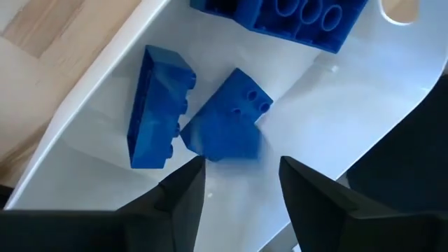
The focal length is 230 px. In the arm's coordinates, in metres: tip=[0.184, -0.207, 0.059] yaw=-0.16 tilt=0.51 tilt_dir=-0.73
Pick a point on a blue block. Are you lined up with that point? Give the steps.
Blue block: at (231, 119)
Where the gripper would land: (197, 103)
Gap right in the picture ≈ 0.018 m
Gap up in the picture ≈ -0.008 m
Picture right, in the arm's axes = (cos(yaw), sin(yaw)) = (cos(-0.16), sin(-0.16)) = (0.987, -0.159)
Picture up, in the arm's axes = (-sin(yaw), cos(yaw)) = (0.159, 0.987)
Move = gap right × picture right + gap up × picture up = 0.018 × (0.987, -0.159) + (-0.008) × (0.159, 0.987) = (0.016, -0.011) m
Target = tip + move = (0.184, -0.207) + (0.016, -0.011) = (0.200, -0.218) m
Distance to move = √(0.016² + (-0.011)²) = 0.019 m
Lined up (within 0.02 m)? 0.019 < 0.02, so yes
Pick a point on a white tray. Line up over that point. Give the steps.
White tray: at (364, 105)
Where the gripper would land: (197, 103)
Gap right in the picture ≈ 0.097 m
Gap up in the picture ≈ 0.003 m
Picture right, in the arm's axes = (cos(yaw), sin(yaw)) = (cos(-0.16), sin(-0.16)) = (0.987, -0.159)
Picture up, in the arm's axes = (-sin(yaw), cos(yaw)) = (0.159, 0.987)
Move = gap right × picture right + gap up × picture up = 0.097 × (0.987, -0.159) + 0.003 × (0.159, 0.987) = (0.096, -0.012) m
Target = tip + move = (0.184, -0.207) + (0.096, -0.012) = (0.280, -0.219) m
Distance to move = √(0.096² + (-0.012)²) = 0.097 m
Lined up already (within 0.02 m)? 0.097 ≥ 0.02, so no
